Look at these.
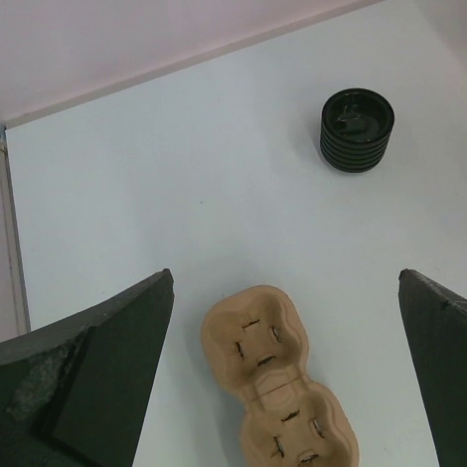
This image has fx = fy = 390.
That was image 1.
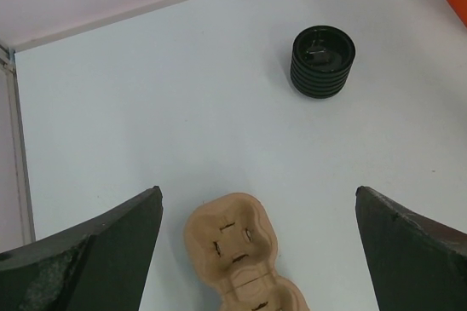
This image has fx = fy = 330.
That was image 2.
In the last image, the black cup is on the right.
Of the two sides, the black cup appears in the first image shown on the right.
